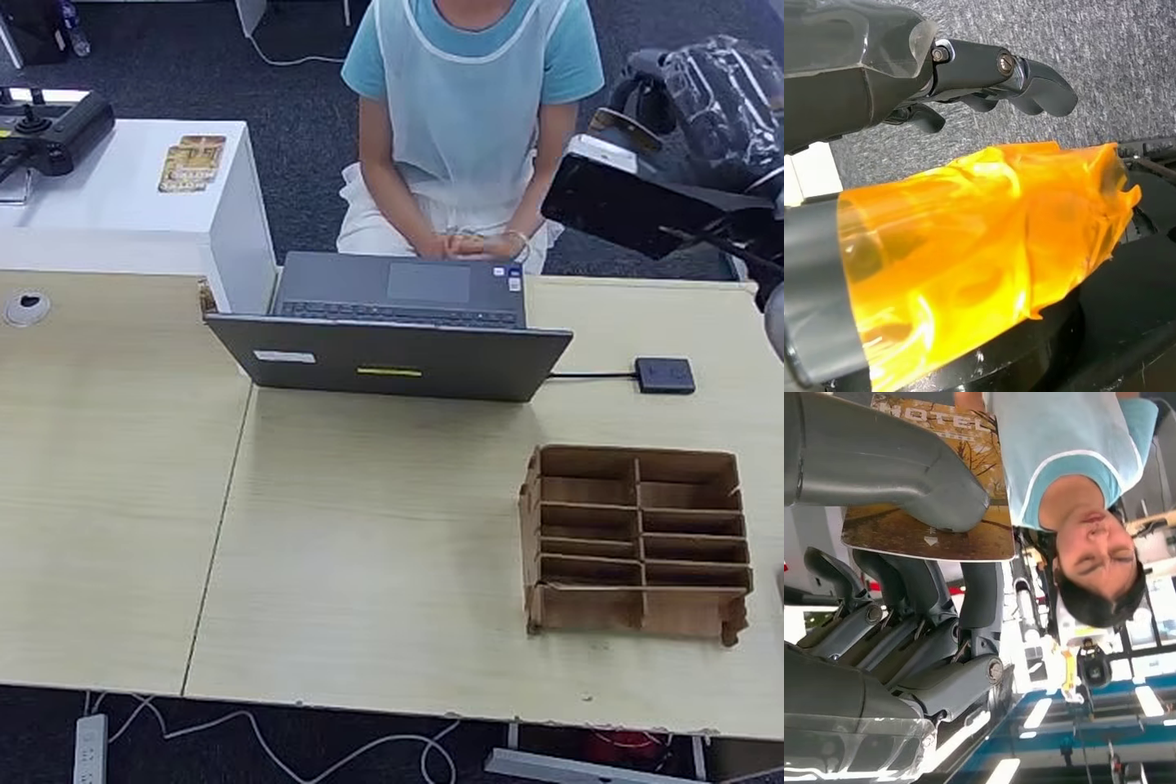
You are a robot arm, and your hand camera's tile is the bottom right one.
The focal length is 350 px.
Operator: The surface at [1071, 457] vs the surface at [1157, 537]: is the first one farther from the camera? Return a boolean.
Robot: False
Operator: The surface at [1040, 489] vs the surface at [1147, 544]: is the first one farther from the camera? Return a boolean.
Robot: False
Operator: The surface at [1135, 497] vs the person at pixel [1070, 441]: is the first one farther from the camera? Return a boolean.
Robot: True
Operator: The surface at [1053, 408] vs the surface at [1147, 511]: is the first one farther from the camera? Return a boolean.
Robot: False
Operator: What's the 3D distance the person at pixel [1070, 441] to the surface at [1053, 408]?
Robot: About 0.08 meters.
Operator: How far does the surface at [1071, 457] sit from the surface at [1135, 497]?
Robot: About 1.84 meters.
